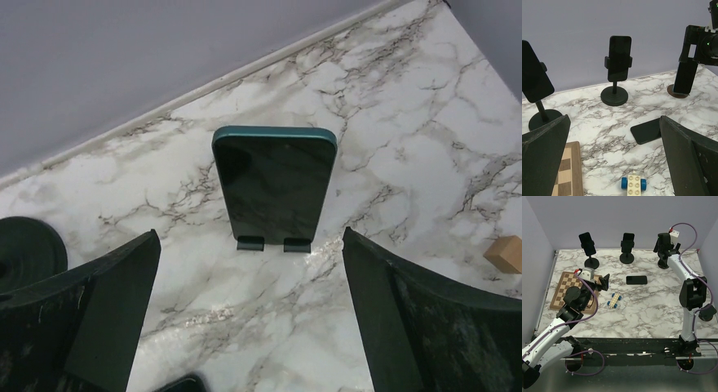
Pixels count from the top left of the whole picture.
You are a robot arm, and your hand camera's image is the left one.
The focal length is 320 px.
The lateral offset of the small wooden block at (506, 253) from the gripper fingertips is 0.23 m right.
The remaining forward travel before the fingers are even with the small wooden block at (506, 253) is 0.06 m.
